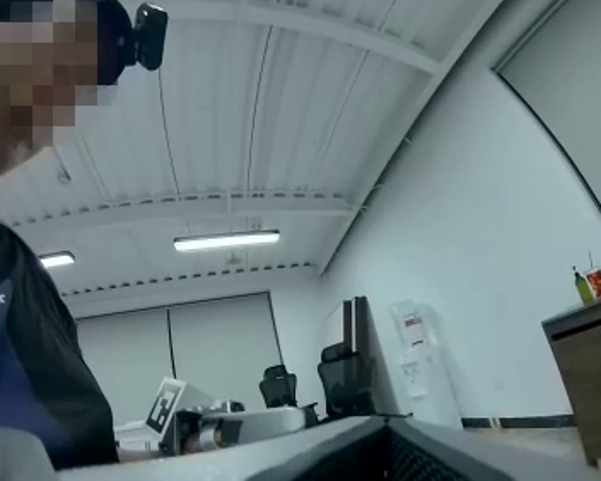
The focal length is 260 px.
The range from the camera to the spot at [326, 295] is 456 cm.
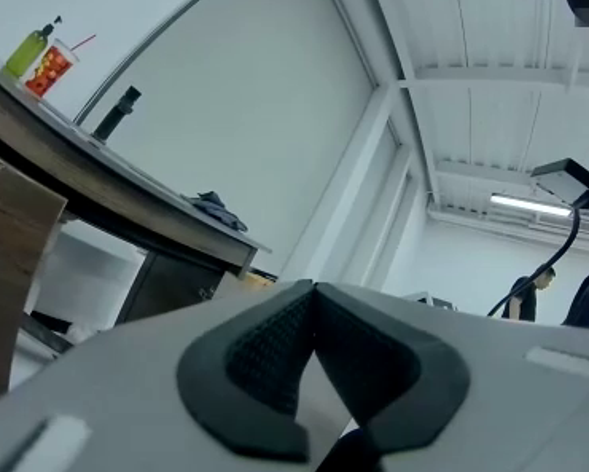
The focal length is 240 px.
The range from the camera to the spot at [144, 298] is 76 cm.
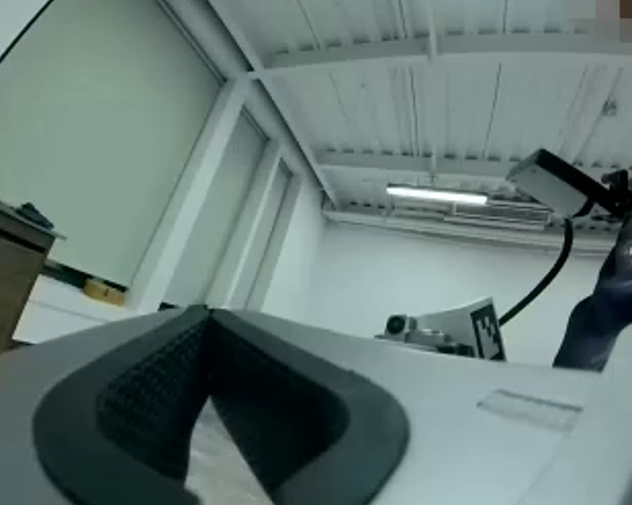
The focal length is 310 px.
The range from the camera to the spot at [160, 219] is 220 cm.
